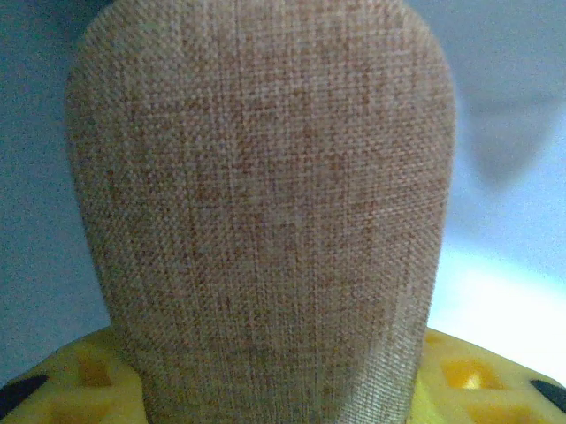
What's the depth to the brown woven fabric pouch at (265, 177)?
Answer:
2.0 inches.
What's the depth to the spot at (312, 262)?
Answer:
2.2 inches.
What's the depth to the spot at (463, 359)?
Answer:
2.7 inches.
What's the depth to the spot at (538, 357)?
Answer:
7.2 inches.
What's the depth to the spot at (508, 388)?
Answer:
2.4 inches.
